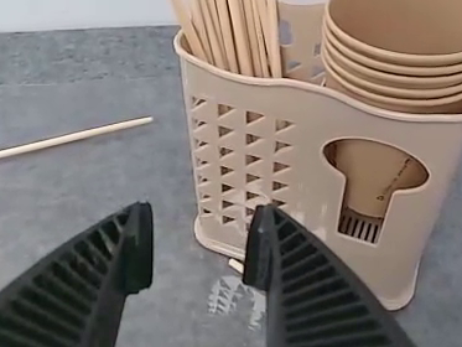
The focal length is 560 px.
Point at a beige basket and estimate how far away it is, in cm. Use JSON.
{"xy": [260, 131], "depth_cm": 28.1}
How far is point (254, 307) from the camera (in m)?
0.340
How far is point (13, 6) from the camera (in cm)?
55.8
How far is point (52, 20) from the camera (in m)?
0.568
